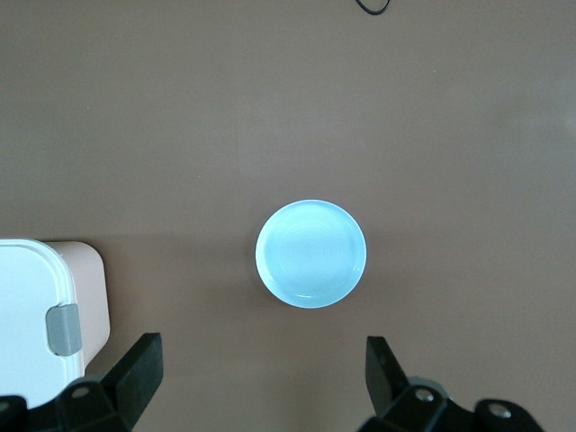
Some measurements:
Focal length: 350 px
The point at column 56, row 238 lies at roughly 0.587 meters from the camera.
From the viewpoint of this photo, the point at column 223, row 407 is 0.622 meters away.
In this image, the depth of the point at column 373, row 189 is roughly 0.587 meters.
The point at column 53, row 144 sits 0.572 meters from the camera.
The segment joining the point at column 363, row 305 and the point at column 53, row 144 has a length of 0.589 meters.
